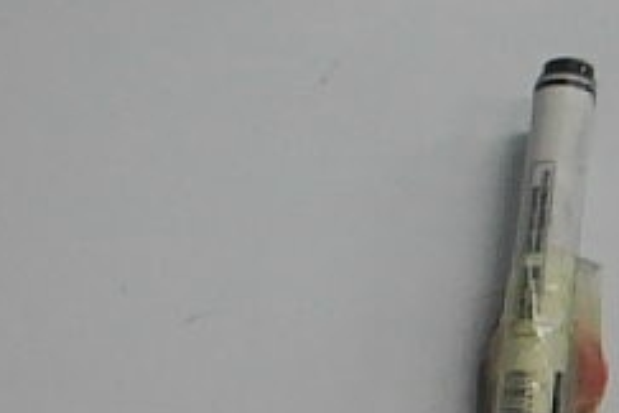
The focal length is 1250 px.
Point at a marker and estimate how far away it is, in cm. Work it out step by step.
Position in the image: (533, 345)
Edge pixels: (493, 335), (573, 345)
Apparent size = √((573 - 493)² + (345 - 335)²) = 81 px
Real size ≈ 1.9 cm
Distance from the camera = focal length × real size / apparent size = 1250 × 1.9 / 81 = 29.3 cm
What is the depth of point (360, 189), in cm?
32.2
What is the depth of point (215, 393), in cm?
30.7
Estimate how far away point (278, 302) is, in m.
0.314
